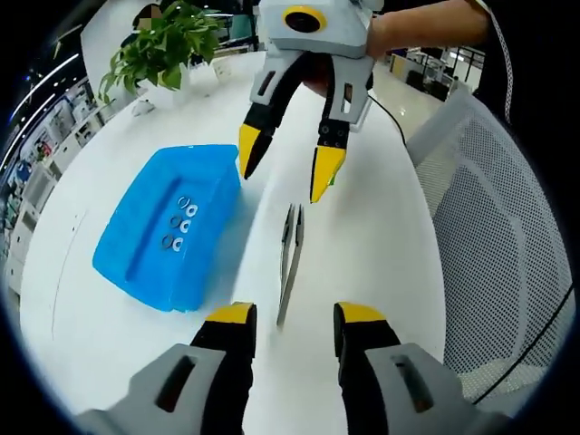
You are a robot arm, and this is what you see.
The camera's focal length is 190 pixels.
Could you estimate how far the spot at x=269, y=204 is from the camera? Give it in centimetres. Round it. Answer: Looks like 20 cm.
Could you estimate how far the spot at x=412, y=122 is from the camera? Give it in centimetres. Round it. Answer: Looks like 187 cm.
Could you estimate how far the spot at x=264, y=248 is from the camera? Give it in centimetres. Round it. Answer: Looks like 18 cm.
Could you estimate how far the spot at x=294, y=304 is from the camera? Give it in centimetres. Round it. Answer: Looks like 15 cm.
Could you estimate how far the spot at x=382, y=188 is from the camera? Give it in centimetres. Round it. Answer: Looks like 22 cm.
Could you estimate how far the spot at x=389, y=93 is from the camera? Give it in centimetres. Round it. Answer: Looks like 250 cm.
